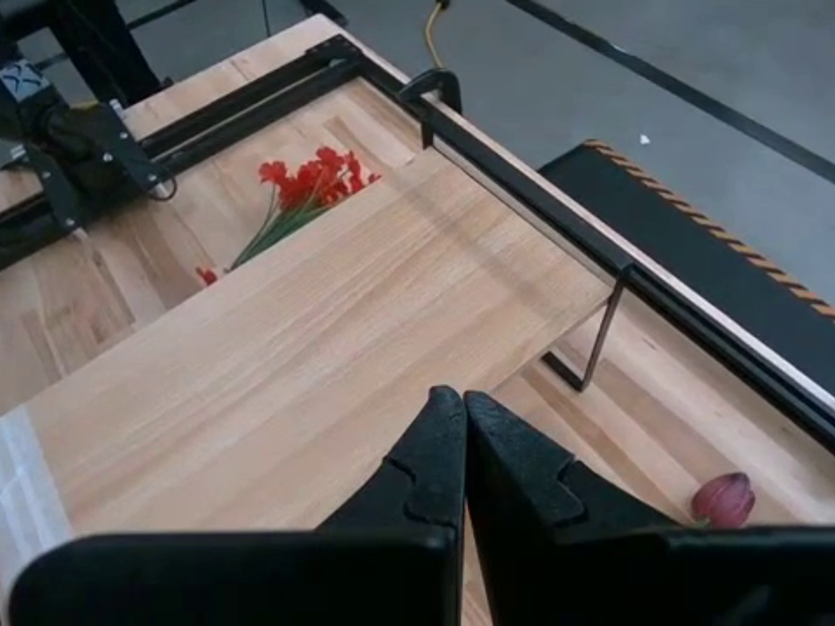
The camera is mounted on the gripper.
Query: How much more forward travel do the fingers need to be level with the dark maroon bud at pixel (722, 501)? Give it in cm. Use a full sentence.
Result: For the fingertips to be even with the dark maroon bud at pixel (722, 501), the arm must advance 24.0cm.
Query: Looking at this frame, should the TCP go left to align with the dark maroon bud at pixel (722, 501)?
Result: no
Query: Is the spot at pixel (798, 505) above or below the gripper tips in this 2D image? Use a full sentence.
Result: The spot at pixel (798, 505) appears below the gripper tips in the 2D image.
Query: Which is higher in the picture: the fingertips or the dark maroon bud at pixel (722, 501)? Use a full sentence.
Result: In the picture, the fingertips appear higher than the dark maroon bud at pixel (722, 501).
